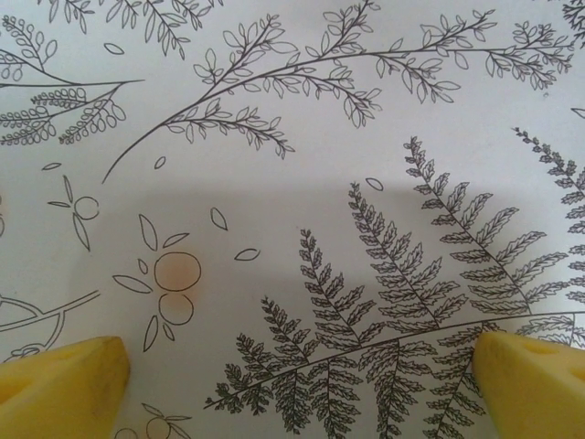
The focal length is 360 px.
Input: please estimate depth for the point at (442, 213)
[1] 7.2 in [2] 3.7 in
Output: 2
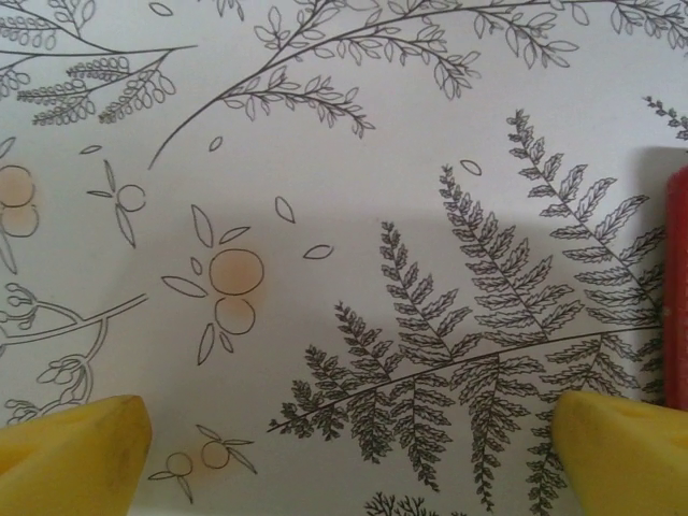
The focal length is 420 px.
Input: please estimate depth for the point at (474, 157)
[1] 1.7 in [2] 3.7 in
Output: 2
